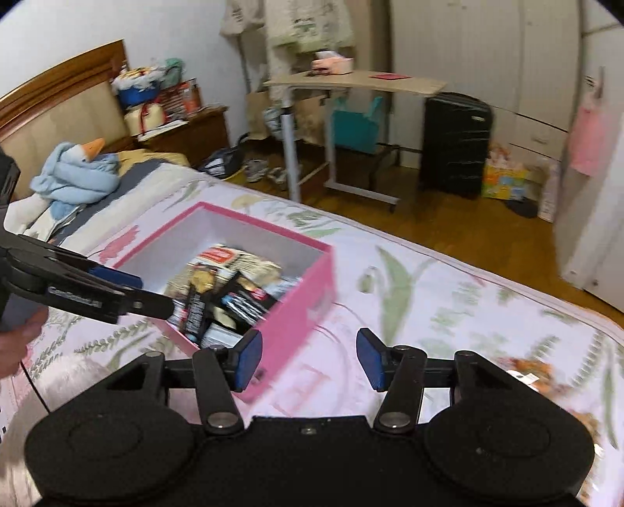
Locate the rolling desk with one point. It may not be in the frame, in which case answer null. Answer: (351, 82)
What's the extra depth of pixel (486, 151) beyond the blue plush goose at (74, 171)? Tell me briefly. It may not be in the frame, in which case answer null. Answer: 17.1 inches behind.
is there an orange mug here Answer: No
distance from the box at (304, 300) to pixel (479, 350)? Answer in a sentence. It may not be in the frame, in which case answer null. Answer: They're about 10.1 inches apart.
